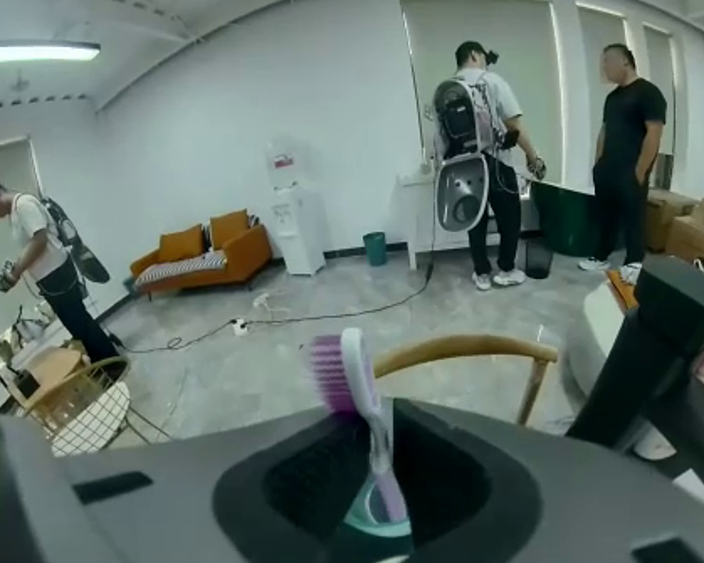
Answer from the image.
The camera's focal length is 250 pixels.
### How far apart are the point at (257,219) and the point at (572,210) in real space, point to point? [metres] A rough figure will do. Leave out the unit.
3.0

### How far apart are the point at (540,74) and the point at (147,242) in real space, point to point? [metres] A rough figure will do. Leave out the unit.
5.0

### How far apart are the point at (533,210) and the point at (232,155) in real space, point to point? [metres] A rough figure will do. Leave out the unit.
3.1

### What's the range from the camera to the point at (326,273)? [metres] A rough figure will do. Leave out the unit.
2.4

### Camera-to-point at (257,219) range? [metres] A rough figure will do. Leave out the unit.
2.7

